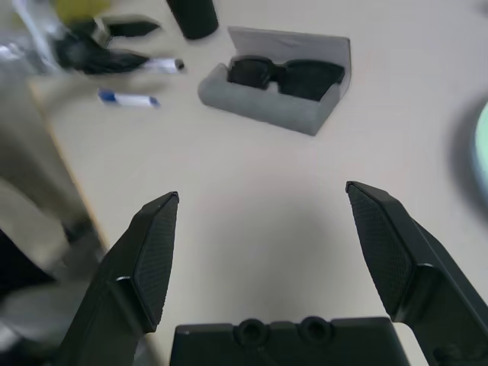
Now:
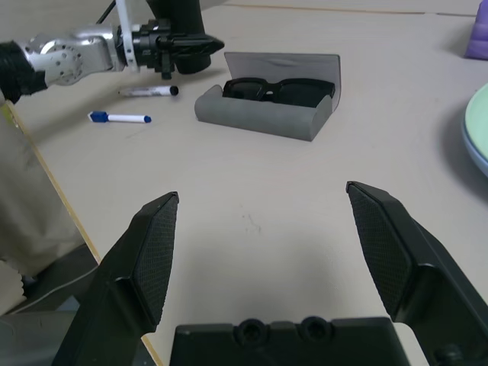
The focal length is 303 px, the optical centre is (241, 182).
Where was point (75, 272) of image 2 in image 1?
hidden
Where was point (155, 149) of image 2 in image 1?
[160, 136]
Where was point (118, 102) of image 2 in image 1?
[124, 77]
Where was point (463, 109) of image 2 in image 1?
[486, 103]
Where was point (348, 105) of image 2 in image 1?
[359, 92]
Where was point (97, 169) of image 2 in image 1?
[105, 157]
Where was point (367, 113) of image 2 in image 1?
[378, 104]
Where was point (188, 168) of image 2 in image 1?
[191, 160]
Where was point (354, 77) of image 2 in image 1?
[371, 54]
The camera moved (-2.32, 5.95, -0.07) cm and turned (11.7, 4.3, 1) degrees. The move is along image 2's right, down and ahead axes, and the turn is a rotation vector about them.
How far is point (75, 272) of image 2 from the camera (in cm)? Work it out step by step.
Same point in image 1: hidden, so can't triangulate
Estimated depth ≈ 118.2 cm
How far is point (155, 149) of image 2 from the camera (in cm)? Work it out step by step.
Same point in image 1: (160, 136)
Lens distortion: small
With the camera's turn undone = (160, 136) rotated by (-11.7, -4.3, -1) degrees = (136, 200)
Disparity in y = 200 - 149 = 51 px
Pixels from centre = 200 - 182 = 18 px
Depth = (focal length × move down - pixels from centre × move ahead) / disparity = (303 × 5.95 - 18 × (-0.07)) / 51 = (1802.85 - (-1.26)) / 51 = 1804.11 / 51 = 35.4 cm
